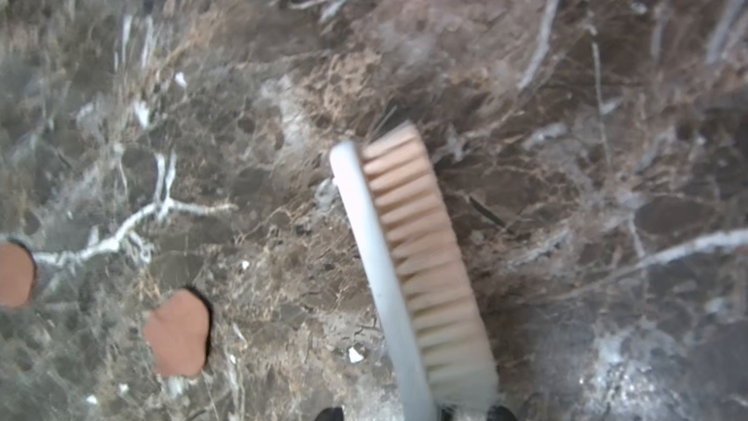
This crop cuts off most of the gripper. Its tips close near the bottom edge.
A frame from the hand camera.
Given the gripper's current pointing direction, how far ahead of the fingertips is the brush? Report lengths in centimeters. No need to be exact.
2 cm.
